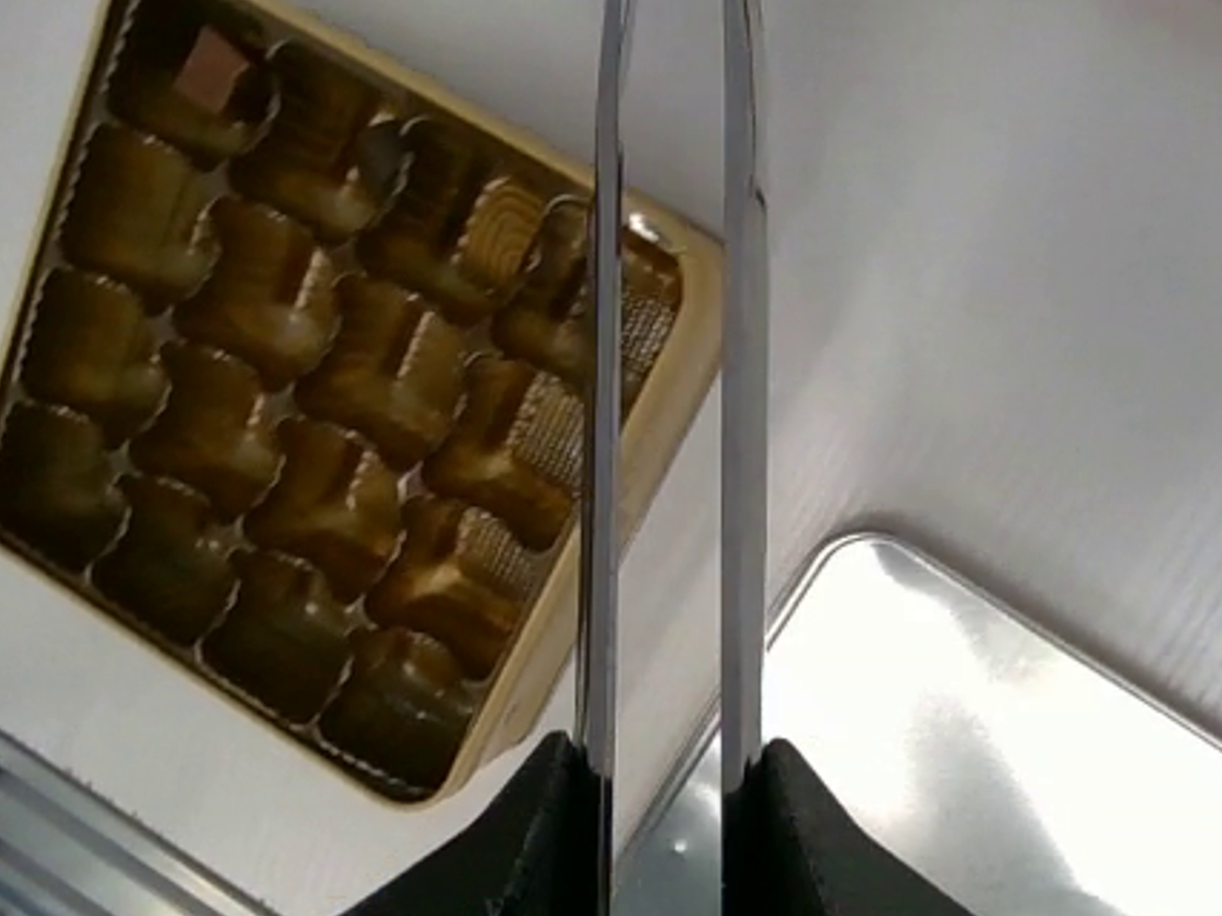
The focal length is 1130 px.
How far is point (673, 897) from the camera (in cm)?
36.6
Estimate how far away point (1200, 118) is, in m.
0.279
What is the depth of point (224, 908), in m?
0.418
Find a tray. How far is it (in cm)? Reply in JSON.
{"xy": [290, 407], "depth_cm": 32.2}
